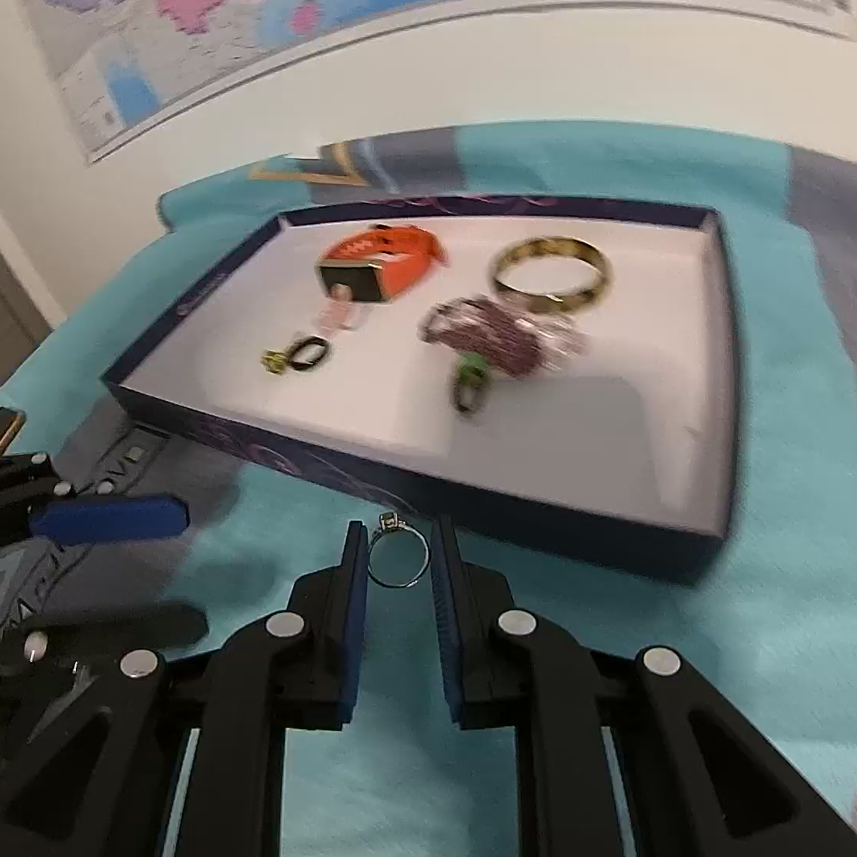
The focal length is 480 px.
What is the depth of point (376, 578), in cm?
14.7
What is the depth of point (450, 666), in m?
0.075
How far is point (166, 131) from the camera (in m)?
0.470
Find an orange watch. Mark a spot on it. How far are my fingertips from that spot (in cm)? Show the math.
Where the fingertips would meet: pixel (399, 548), depth ~ 12.9 cm
Orange watch: pixel (369, 272), depth ~ 23.9 cm
Forward = object depth - fingertip depth = 23.9 - 12.9 = 11.0 cm
Right of the fingertips ~ -1.4 cm
Down from the fingertips ~ -11.2 cm
Straight-line distance = sqrt(forward**2 + right**2 + down**2) = sqrt(11.0**2 + (-1.4)**2 + (-11.2)**2) = 15.8 cm
